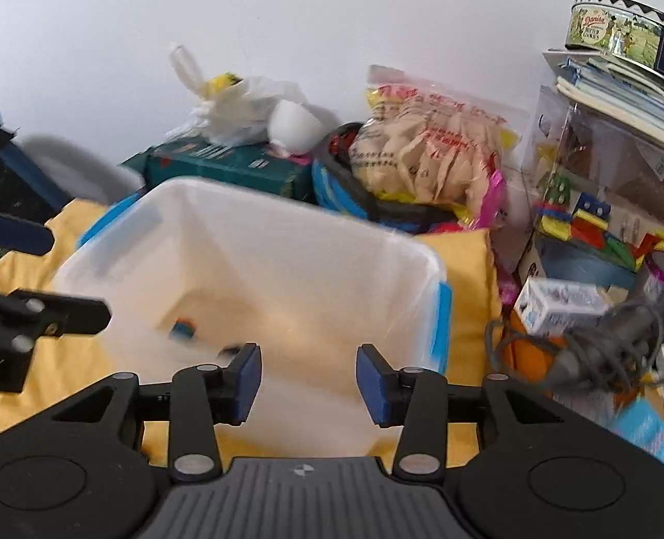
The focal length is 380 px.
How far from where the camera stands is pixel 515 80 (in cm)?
52.0

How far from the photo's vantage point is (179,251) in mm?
368

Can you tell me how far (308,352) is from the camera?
1.240 feet

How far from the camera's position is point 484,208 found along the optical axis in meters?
0.435

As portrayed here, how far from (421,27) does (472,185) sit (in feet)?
0.932

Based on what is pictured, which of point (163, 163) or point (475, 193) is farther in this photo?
point (163, 163)

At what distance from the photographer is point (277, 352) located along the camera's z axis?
373 mm

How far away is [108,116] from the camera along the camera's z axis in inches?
28.88

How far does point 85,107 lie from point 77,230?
0.527m

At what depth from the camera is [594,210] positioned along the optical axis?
0.392 meters

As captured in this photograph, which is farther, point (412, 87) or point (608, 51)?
point (412, 87)

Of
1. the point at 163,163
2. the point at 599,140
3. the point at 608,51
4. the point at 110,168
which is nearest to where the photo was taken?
the point at 608,51

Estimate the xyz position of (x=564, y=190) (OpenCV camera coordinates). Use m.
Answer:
(0.295, -0.098, 0.414)

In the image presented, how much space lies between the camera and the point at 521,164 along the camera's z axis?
0.588 meters

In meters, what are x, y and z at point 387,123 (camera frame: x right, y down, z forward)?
(0.082, -0.208, 0.520)

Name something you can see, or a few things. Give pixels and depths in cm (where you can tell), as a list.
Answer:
- snack bag (427,139): 47.0 cm
- cookie tin (639,36)
- white plastic bag (237,108): 54.7 cm
- green box (222,169): 53.4 cm
- small carton (561,303): 31.0 cm

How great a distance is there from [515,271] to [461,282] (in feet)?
0.869

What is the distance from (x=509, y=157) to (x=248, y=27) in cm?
51.0
